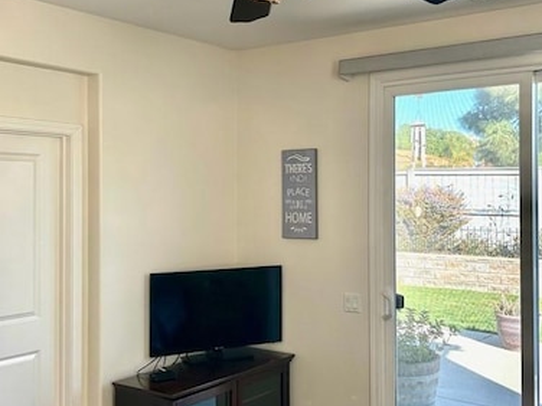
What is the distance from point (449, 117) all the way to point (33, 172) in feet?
7.40

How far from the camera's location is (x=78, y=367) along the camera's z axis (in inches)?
145

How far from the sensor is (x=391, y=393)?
12.6 feet

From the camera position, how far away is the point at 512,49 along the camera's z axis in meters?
3.27

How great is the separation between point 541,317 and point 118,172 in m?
2.40

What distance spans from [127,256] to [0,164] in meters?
0.84

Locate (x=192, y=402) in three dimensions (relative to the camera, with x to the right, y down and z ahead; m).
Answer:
(-0.41, 1.04, 3.52)

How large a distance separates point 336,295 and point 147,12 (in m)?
1.96

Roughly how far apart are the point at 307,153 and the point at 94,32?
142cm

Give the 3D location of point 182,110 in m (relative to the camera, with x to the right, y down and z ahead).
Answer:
(-0.55, -0.58, 4.13)

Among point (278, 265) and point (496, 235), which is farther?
point (278, 265)

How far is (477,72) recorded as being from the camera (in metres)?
3.48

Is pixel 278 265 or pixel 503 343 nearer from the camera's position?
pixel 503 343

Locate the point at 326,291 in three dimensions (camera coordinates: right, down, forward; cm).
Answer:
(34, 55, 408)

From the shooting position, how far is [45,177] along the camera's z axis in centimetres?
360

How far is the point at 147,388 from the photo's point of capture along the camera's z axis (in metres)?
3.56

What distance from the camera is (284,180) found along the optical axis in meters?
4.23

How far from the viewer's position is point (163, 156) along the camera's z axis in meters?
4.02

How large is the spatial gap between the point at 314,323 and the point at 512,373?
1230 mm

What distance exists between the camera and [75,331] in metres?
3.67
